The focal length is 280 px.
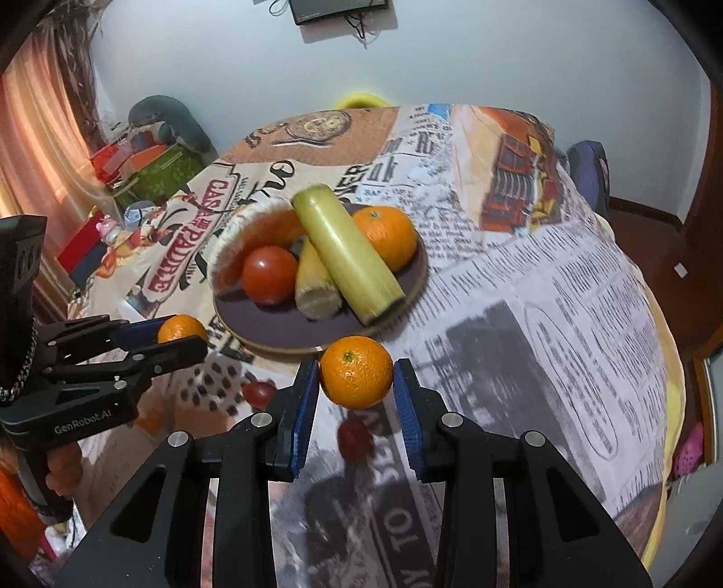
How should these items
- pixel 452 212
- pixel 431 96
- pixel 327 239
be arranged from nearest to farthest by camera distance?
pixel 327 239 → pixel 452 212 → pixel 431 96

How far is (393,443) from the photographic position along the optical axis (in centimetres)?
15.2

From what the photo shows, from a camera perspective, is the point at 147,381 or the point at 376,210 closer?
the point at 147,381

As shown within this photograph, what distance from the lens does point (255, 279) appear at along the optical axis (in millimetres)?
206

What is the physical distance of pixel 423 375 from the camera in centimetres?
17.8

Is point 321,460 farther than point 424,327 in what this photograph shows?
No

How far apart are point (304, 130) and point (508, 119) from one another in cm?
38.5

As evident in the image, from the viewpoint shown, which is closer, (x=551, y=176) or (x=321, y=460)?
(x=321, y=460)

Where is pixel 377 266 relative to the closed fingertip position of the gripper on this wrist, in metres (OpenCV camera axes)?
(0.015, -0.058, 0.052)

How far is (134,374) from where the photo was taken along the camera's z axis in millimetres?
106

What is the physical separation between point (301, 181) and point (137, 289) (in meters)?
0.28

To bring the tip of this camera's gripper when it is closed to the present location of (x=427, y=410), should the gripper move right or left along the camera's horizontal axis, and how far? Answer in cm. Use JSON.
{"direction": "right", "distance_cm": 2.3}

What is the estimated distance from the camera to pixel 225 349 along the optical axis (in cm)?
22.0

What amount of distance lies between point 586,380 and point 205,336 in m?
0.27

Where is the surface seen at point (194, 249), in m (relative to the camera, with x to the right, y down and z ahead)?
(-0.223, -0.070, 0.341)

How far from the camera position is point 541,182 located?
286mm

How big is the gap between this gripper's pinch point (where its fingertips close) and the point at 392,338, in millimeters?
75

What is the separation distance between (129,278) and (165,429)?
0.823ft

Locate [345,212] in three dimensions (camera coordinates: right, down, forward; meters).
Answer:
(-0.006, -0.063, 0.196)

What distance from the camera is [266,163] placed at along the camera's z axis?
0.44 m

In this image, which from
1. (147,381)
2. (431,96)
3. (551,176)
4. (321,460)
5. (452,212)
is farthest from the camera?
(431,96)

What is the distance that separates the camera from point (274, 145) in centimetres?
45.6

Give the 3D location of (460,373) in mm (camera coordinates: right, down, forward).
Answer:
(71, 49, 172)

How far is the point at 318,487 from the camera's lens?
0.454 ft

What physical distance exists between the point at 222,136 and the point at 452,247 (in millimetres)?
1574

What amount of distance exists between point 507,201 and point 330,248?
222 millimetres

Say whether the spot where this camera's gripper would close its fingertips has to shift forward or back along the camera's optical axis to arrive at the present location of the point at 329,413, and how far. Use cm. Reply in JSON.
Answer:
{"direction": "forward", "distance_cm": 4.0}
